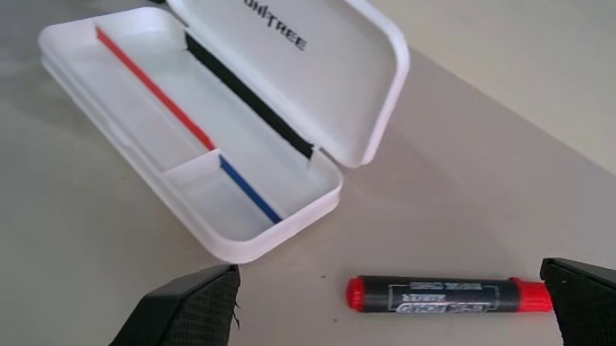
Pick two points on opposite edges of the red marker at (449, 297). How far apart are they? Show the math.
Actual size ≈ 1.9 cm
Edge pixels: (449, 278), (449, 312)
Size in pixels = 312 - 278 = 34 px
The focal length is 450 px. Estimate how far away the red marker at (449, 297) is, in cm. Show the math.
Depth = focal length · actual size / size in pixels = 450 · 1.9 / 34 = 25.1 cm
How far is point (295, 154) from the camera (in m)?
0.28
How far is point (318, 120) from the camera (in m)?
0.28
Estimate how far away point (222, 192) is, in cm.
25.5
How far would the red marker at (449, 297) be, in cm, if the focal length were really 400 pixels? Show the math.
Depth = focal length · actual size / size in pixels = 400 · 1.9 / 34 = 22.4 cm
